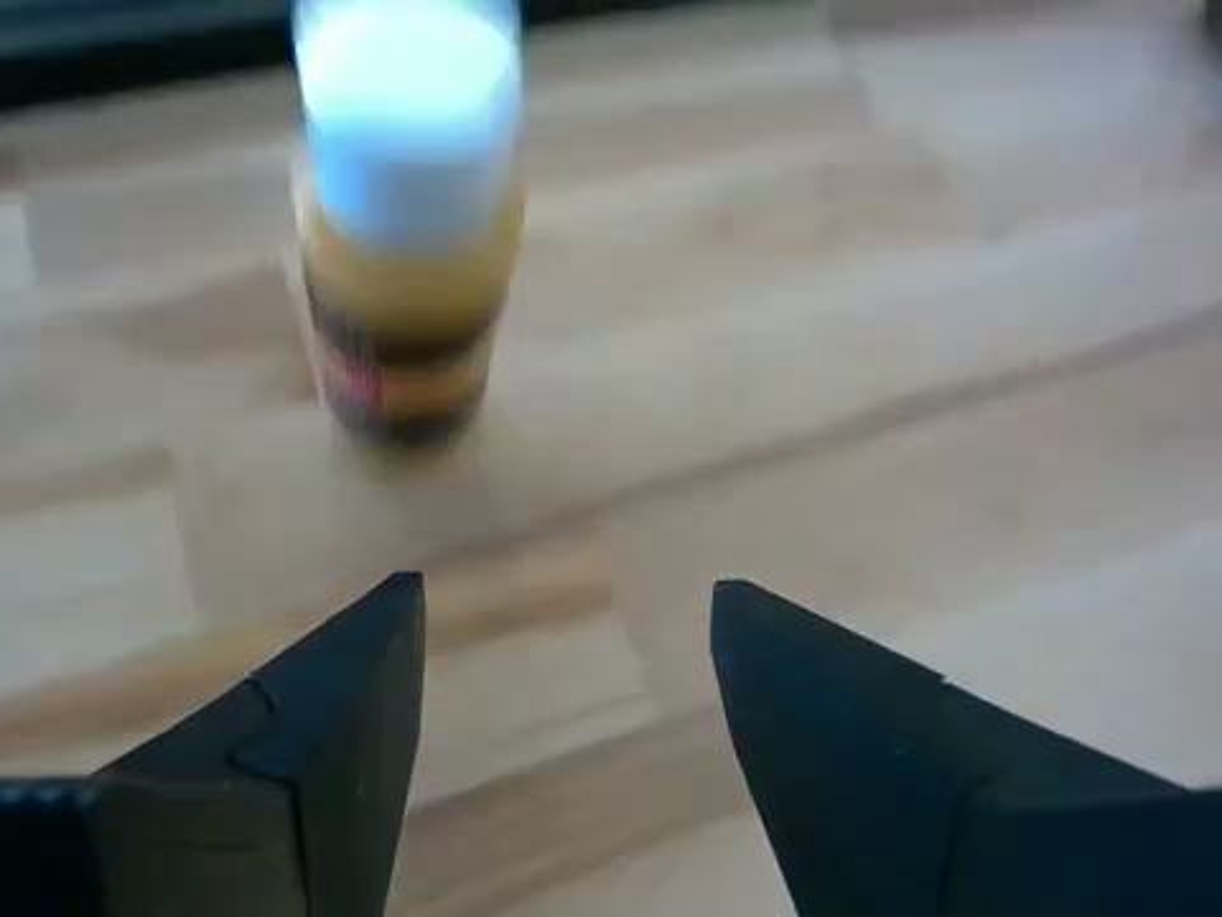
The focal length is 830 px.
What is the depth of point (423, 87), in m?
0.096
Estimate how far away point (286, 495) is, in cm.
17.7
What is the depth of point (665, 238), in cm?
21.2
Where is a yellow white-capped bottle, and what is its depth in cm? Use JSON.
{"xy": [406, 62], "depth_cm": 9.6}
